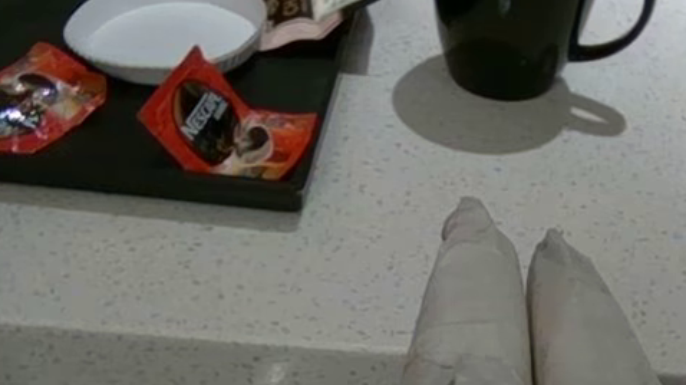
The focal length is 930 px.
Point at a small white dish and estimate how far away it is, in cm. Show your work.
Pixel: (161, 16)
Edges: (69, 46), (264, 10)
Apparent size = √((264 - 69)² + (46 - 10)²) = 198 px
Actual size ≈ 9.5 cm
Depth = focal length · actual size / apparent size = 930 · 9.5 / 198 = 44.6 cm
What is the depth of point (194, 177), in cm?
37.7
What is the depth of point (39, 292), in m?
0.34
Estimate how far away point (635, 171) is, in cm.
43.1
